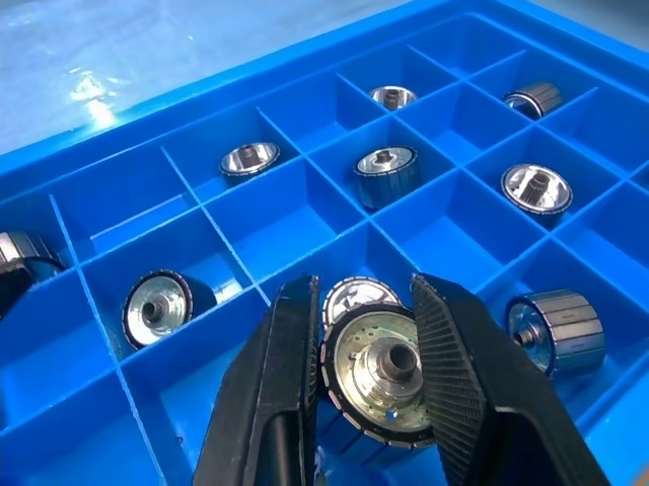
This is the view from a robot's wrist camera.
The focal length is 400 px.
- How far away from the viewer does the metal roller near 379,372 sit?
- 10 centimetres
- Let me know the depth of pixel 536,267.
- 17 centimetres
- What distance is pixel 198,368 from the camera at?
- 16 centimetres
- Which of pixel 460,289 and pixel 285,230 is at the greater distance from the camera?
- pixel 285,230
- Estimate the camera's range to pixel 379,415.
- 9 centimetres
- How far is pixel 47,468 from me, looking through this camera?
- 14 centimetres
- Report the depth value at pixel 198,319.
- 14 centimetres
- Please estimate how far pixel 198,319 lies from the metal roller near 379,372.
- 7 centimetres
